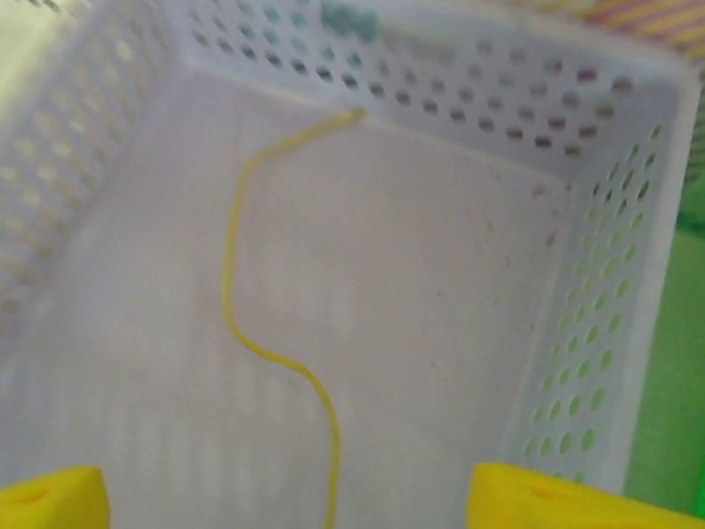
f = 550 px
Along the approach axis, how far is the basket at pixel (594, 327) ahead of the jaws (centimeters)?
11.6 centimeters forward.

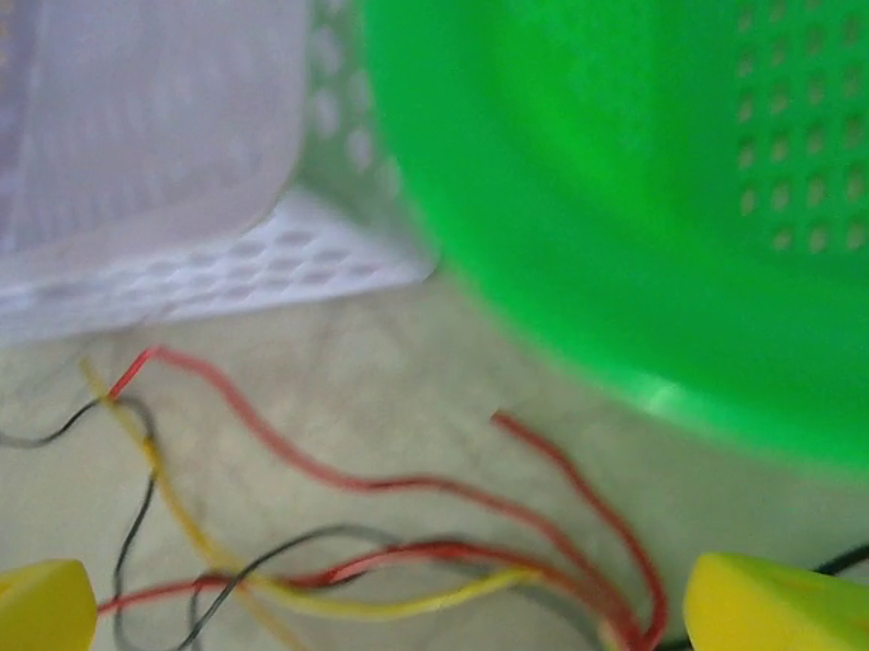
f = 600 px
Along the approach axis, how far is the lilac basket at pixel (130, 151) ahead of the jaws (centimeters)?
20.9 centimeters forward.

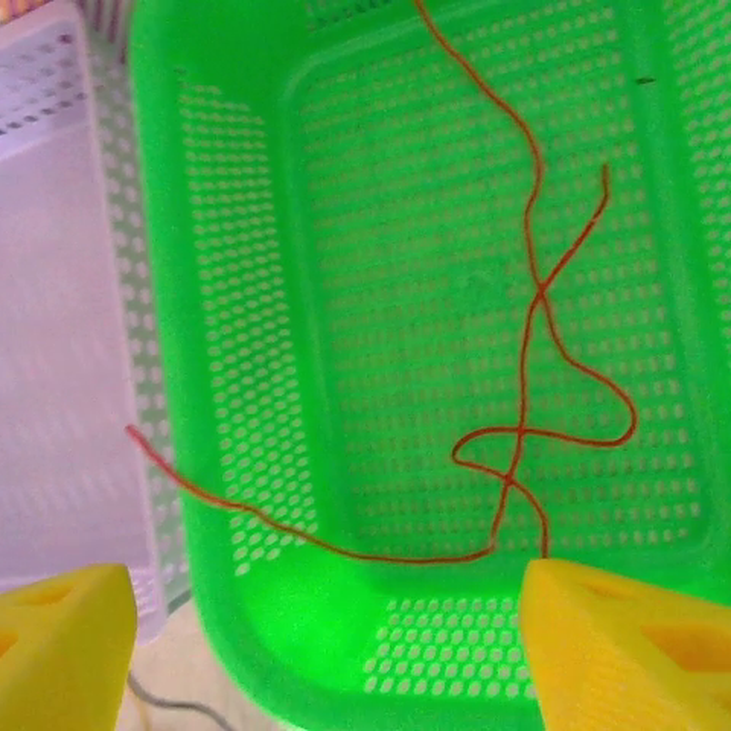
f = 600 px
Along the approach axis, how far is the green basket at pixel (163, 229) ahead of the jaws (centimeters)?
20.1 centimeters forward.

